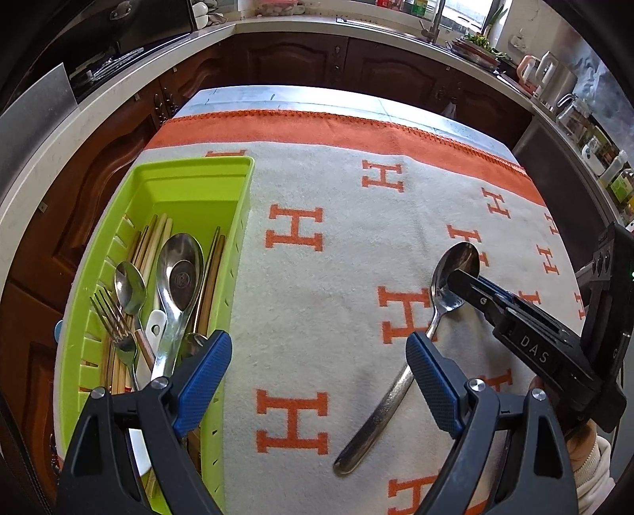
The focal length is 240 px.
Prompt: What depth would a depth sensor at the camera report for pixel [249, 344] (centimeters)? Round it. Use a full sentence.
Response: From where the picture was taken, pixel [249, 344] is about 15 centimetres away.

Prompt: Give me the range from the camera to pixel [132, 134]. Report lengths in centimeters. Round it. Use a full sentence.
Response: The z-distance from the camera to pixel [132, 134] is 27 centimetres.

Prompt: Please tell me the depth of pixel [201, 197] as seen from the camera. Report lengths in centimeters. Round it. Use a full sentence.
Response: Pixel [201, 197] appears at a camera distance of 20 centimetres.

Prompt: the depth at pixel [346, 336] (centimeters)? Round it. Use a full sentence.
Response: Looking through the camera, pixel [346, 336] is about 16 centimetres away.

